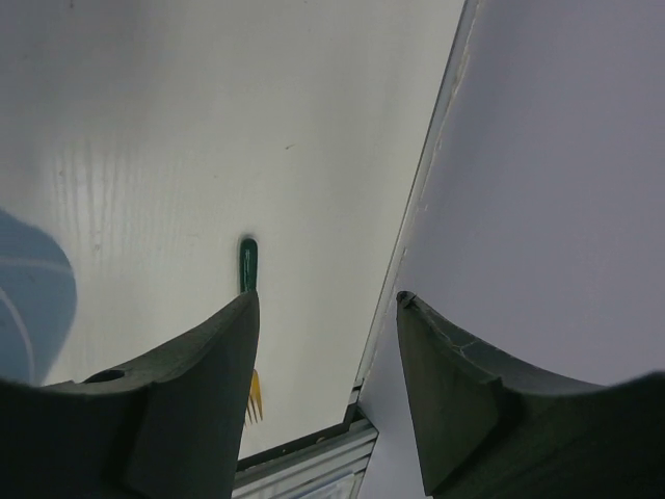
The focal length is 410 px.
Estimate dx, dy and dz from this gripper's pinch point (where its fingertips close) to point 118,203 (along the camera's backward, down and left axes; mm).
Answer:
(-109, -47, 135)

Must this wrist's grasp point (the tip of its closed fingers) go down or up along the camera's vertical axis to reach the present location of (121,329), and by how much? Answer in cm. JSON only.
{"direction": "down", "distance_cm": 4.0}

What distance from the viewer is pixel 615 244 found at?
33.7cm

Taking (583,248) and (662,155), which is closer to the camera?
(662,155)

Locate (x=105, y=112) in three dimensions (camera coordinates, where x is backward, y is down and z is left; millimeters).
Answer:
(-234, -80, 132)

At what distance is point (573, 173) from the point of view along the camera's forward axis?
1.182 ft

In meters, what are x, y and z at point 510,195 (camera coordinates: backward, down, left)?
(-0.407, -0.055, -0.180)

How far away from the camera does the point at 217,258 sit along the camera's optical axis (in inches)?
12.44

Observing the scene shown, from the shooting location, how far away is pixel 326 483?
55.9 centimetres

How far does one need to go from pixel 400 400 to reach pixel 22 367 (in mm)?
428

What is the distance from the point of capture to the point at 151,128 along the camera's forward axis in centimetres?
25.1

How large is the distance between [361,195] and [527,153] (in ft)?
0.557

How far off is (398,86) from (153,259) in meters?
0.244

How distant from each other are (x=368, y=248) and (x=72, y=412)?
370mm

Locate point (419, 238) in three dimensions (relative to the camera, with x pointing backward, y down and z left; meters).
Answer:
(-0.468, -0.014, -0.100)

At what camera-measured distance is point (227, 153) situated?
0.937 ft

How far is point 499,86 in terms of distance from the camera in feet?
1.343

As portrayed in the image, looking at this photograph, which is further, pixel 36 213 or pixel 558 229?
pixel 558 229

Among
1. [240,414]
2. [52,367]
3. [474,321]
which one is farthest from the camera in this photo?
[474,321]

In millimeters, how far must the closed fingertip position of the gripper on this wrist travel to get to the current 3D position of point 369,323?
320

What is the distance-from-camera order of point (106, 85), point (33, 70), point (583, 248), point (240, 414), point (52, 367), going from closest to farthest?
point (240, 414) → point (33, 70) → point (106, 85) → point (52, 367) → point (583, 248)

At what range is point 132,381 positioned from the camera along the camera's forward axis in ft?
0.231

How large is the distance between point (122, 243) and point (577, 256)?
37.2 centimetres

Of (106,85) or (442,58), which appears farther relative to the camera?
(442,58)

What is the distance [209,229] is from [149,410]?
0.829ft

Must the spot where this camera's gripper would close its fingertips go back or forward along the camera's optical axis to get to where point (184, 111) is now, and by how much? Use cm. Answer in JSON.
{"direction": "forward", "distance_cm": 10.9}

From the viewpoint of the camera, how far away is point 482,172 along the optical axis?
1.414 feet
